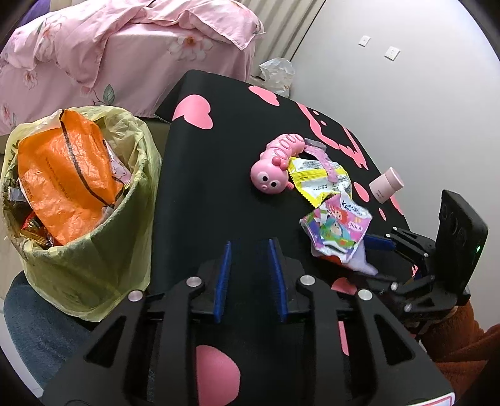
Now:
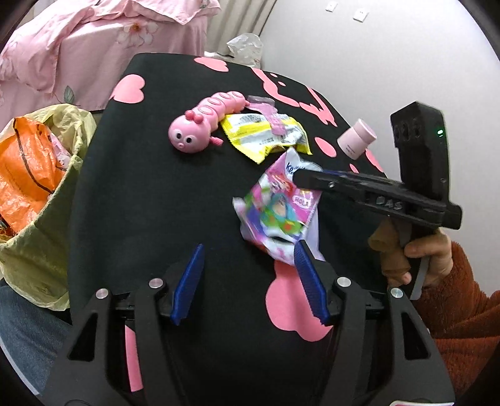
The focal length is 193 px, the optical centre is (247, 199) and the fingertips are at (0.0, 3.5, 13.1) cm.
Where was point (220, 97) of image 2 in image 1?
[288, 140]
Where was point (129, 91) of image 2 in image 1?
[198, 114]
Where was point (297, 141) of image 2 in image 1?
[345, 190]
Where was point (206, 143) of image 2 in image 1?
[284, 187]
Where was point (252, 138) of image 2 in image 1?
[311, 183]
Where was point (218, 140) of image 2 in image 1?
[291, 184]
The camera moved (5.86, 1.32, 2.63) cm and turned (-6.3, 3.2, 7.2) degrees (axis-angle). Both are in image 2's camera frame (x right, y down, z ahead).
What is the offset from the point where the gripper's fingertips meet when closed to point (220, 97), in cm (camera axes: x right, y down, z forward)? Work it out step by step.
Same point in image 1: (288, 140)
Lens distortion: too large to triangulate
Depth by eye ≈ 20.4 cm
Right of the camera ≈ -3.2 cm
Down from the camera ≈ -12.1 cm
From the fingertips = (right, down, depth) − fingertips = (-3.2, -12.1, 20.4) − (0.0, 3.5, 13.1) = (-3.2, -15.6, 7.3) cm
Between the fingers? no
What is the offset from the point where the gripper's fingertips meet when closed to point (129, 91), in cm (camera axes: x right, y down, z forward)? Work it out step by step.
Same point in image 1: (198, 114)
Lens distortion: too large to triangulate
Depth by eye ≈ 18.0 cm
Right of the camera ≈ -14.8 cm
Down from the camera ≈ -13.5 cm
From the fingertips = (right, down, depth) − fingertips = (-14.8, -13.5, 18.0) − (0.0, 3.5, 13.1) = (-14.8, -17.0, 4.9) cm
Between the fingers? no
